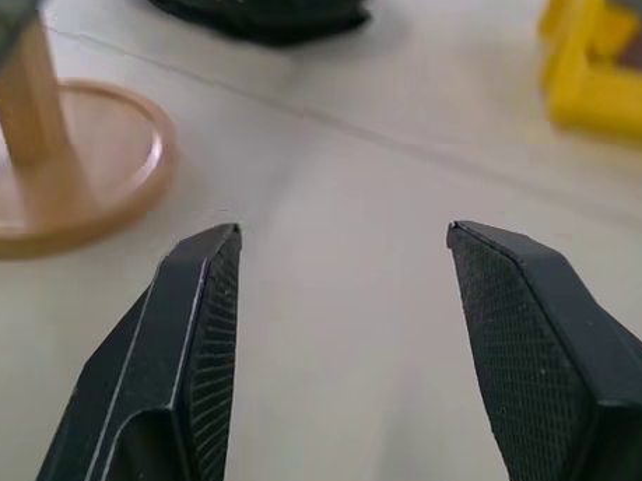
**Question:** Which is more close to camera, point (288,81) or point (528,337)?
**Answer:** Point (528,337)

**Question:** Which is more close to camera, point (132,309) or point (112,46)?
**Answer:** Point (132,309)

**Question:** Which is more close to camera, point (553,365) or point (304,141)?
**Answer:** Point (553,365)

**Question:** What depth does the camera see point (508,323) at (cm)?
**Answer:** Roughly 7.9 cm

**Question:** how far apart point (528,337) and point (553,365)
[cm]
**Answer:** Roughly 0.7 cm

